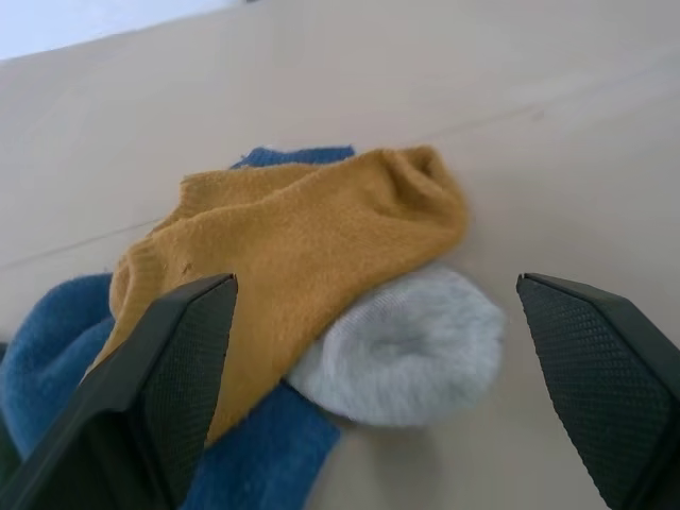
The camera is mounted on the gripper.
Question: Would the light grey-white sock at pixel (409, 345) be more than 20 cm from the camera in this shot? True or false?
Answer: false

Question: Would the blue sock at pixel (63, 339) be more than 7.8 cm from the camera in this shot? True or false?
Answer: true

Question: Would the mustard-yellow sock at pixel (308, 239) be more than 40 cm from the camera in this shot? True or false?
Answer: false

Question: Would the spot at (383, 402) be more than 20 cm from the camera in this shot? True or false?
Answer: false

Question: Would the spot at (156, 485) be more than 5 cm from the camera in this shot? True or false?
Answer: true

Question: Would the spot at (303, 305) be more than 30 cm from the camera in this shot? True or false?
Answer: false

